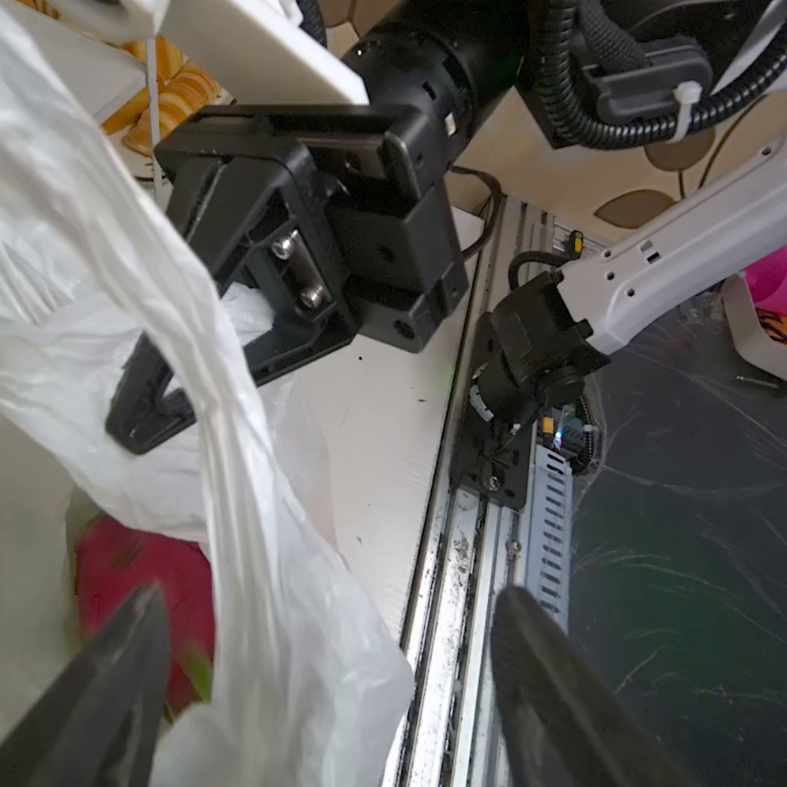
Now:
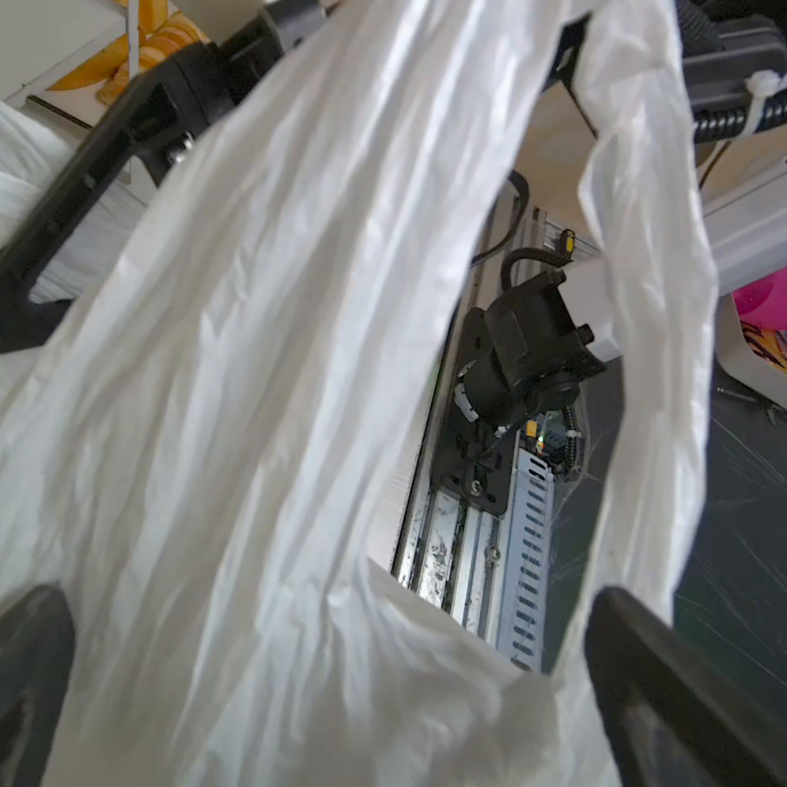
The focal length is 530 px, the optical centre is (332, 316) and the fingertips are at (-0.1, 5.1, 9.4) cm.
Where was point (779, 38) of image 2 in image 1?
[700, 53]
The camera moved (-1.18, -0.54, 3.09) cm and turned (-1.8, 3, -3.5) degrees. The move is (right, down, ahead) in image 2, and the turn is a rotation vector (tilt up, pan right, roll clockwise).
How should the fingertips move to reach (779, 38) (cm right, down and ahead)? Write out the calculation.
Same point in image 1: (700, 53)
Lens distortion: small
With the camera's turn undone = (700, 53) rotated by (1.8, -3, 3.5) degrees = (681, 63)
Shift in x = 681 − 779 = -98 px
Pixels from centre = 681 − 332 = 349 px
Depth = (focal length × move right − pixels from centre × move ahead) / shift = (530 × (-1.18) − 349 × 3.09) / (-98) = (-625.4 − 1078.41) / (-98) = -1703.81 / (-98) = 17.4 cm
Right of the camera ≈ 14.7 cm
Down from the camera ≈ -8.5 cm
From the fingertips = (right, down, depth) − fingertips = (14.7, -8.5, 17.4) − (-0.1, 5.1, 9.4) = (14.8, -13.6, 8.0) cm
Between the fingers? no
